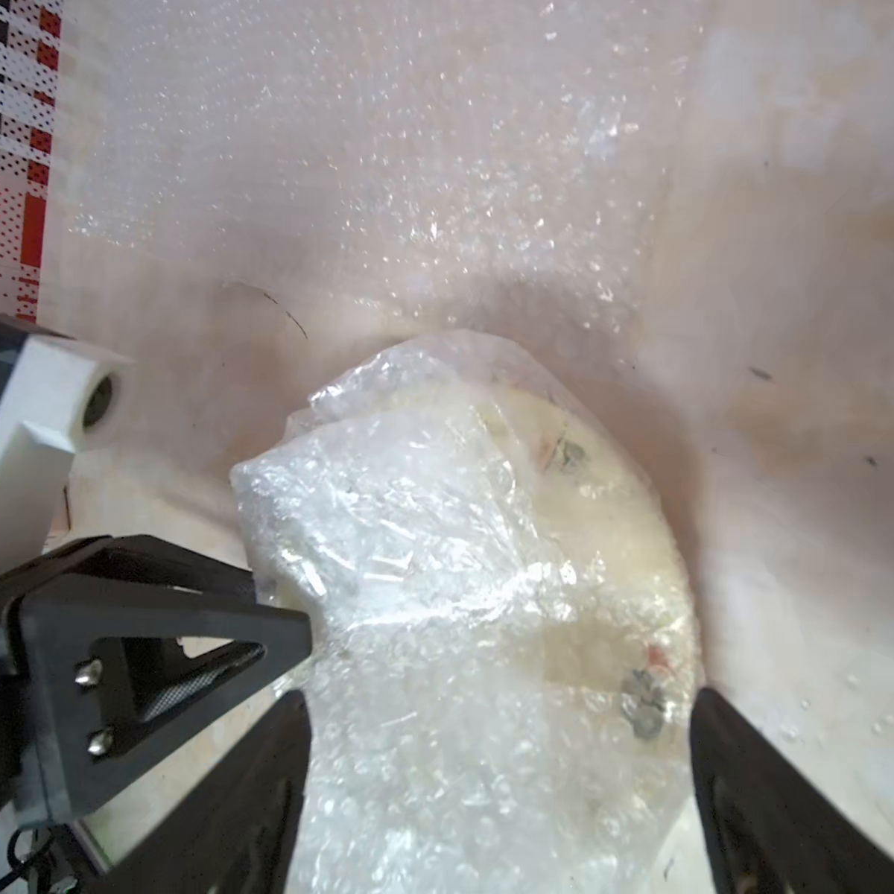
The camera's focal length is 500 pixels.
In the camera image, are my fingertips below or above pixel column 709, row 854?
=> above
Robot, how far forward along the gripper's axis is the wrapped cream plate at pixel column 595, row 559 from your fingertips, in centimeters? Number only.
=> 5.3
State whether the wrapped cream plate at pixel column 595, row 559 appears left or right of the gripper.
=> right
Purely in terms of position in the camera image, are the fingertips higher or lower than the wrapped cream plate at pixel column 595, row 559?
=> lower
